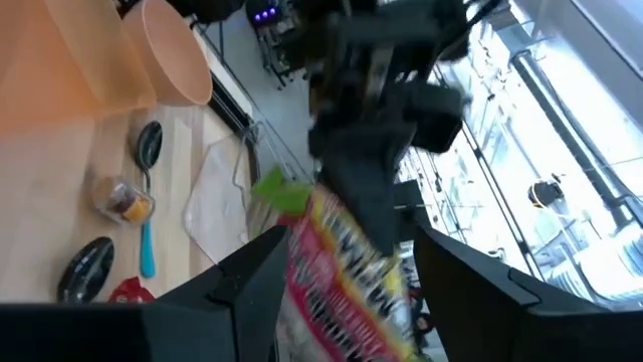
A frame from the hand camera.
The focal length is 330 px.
When the spot at (104, 209) and the spot at (576, 174) are compared by distance to the camera, the closer is the spot at (104, 209).
From the look of it, the spot at (319, 267) is 0.18 m from the camera.
Looking through the camera, the spot at (611, 198) is about 3.01 m away.
The distance from the camera to the spot at (602, 159) is 3.04 m.
In camera coordinates, the spot at (151, 91) has a depth of 0.38 m.
Taking depth into account, the spot at (576, 174) and the spot at (319, 267) are 4.02 m apart.
The camera sees the spot at (243, 59) at a depth of 3.93 m.
